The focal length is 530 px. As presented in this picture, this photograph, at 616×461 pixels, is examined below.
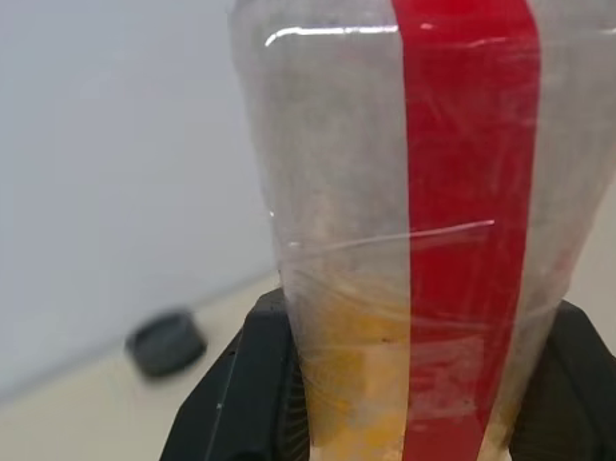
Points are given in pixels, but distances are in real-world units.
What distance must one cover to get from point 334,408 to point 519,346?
0.026m

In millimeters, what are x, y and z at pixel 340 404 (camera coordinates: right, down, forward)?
(4, 24, 71)

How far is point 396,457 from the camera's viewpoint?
72 mm

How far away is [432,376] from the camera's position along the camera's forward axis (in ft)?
0.211

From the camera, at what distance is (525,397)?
0.070m

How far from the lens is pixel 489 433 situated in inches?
2.77

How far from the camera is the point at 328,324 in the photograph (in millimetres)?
67

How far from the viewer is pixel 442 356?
0.206ft

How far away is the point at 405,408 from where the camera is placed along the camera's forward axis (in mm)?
67

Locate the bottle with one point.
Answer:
(442, 195)

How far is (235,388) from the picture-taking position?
0.064 m

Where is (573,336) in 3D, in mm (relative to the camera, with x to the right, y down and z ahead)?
(35, 14, 65)

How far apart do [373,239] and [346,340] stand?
14 mm
